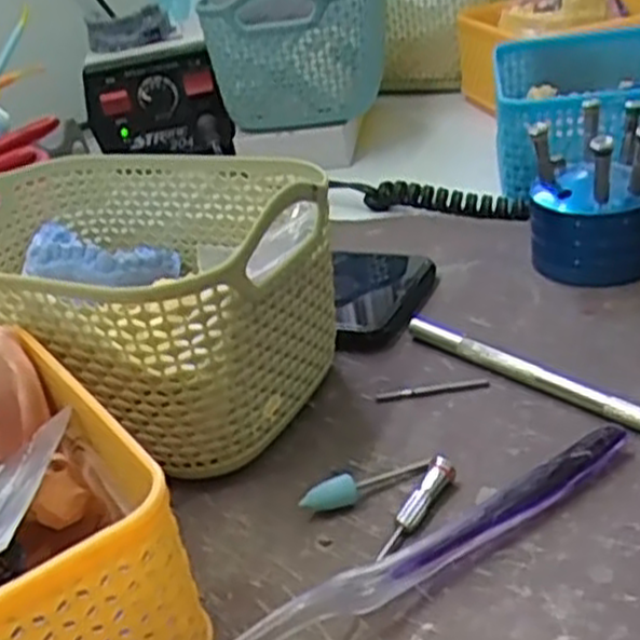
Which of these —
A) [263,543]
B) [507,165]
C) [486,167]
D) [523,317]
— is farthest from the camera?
[486,167]

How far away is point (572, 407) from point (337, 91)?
0.305 meters

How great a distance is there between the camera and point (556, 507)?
0.865ft

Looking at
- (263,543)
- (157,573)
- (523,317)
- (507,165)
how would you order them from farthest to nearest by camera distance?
(507,165) > (523,317) > (263,543) > (157,573)

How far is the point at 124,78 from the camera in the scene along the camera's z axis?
0.584 metres

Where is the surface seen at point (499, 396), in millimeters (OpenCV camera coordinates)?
(69, 29, 321)

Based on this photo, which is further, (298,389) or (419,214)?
(419,214)

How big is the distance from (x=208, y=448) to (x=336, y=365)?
3.40 inches

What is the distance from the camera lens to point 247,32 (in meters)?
0.522

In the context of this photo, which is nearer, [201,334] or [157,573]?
[157,573]

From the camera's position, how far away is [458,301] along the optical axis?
0.388 meters

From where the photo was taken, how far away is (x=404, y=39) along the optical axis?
0.682 m

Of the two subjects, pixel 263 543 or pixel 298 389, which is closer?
pixel 263 543

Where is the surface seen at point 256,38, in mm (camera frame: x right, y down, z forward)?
(-39, -174, 522)

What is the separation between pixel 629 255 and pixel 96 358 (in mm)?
236

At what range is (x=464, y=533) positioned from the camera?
0.836 feet

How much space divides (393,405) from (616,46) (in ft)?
1.066

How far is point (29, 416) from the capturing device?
0.275 m

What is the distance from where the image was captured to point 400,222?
1.519ft

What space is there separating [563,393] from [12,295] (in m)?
0.198

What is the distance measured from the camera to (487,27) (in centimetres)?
58.9

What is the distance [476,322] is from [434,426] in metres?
0.075

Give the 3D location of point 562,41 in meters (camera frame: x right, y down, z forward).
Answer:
(0.152, -0.174, 0.528)
